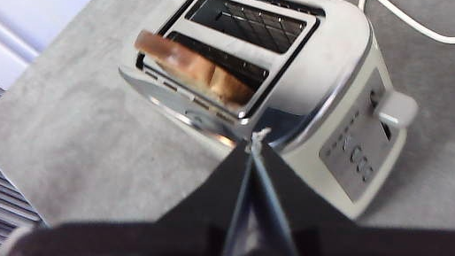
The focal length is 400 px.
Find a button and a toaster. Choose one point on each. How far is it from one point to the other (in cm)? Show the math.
Button: at (395, 110), depth ≈ 29.5 cm
Toaster: at (322, 73), depth ≈ 28.4 cm
Difference across the image ≈ 6.2 cm
Depth difference = 29.5 - 28.4 = 1.1 cm
Straight-line distance = √(difference across the image² + depth difference²) = √(6.2² + 1.1²) = 6.3 cm
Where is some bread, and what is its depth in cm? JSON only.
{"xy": [199, 67], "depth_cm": 29.5}
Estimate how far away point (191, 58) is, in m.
0.296
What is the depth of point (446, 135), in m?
0.399
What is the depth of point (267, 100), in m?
0.289
